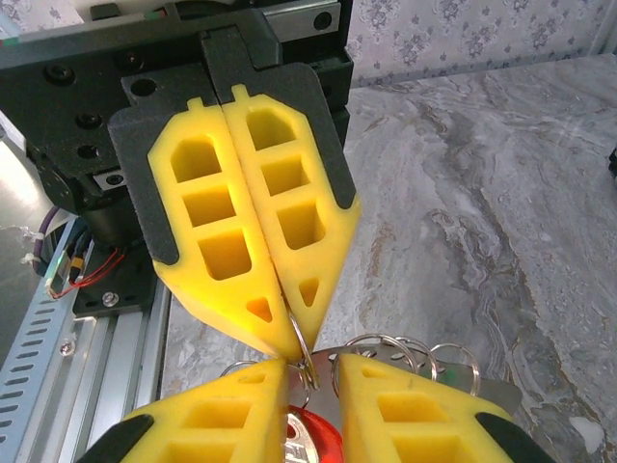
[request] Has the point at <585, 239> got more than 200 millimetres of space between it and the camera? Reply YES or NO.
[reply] YES
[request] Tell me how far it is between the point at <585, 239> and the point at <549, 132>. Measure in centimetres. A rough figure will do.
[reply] 19
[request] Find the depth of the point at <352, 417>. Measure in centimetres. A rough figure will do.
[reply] 7
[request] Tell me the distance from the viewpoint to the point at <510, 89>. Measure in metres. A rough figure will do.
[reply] 0.57
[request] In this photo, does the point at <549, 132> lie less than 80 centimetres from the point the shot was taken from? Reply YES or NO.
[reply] YES
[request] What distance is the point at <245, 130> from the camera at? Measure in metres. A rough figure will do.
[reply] 0.09
